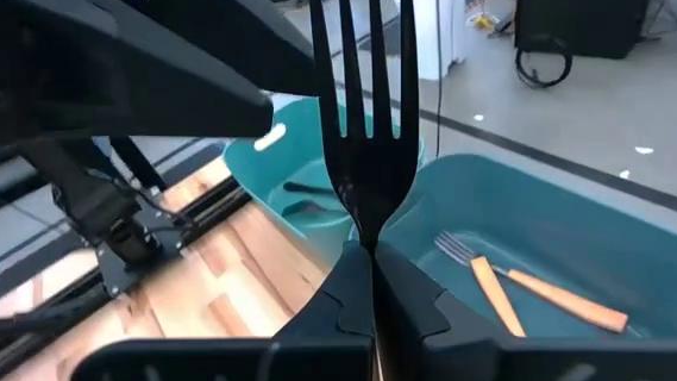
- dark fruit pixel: no dark fruit in view
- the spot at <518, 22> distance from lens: 2149 millimeters
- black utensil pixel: <305, 188>
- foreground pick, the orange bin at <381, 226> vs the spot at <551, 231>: no orange bin visible
